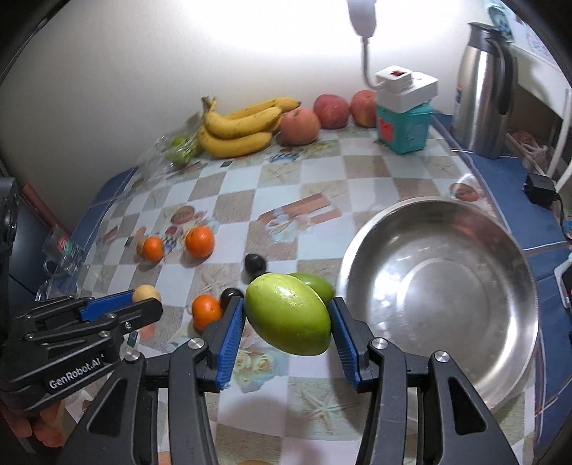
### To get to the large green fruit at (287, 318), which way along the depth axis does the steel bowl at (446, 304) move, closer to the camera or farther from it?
closer

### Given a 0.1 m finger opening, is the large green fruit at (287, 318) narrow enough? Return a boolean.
true

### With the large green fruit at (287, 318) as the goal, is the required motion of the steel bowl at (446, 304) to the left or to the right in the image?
left

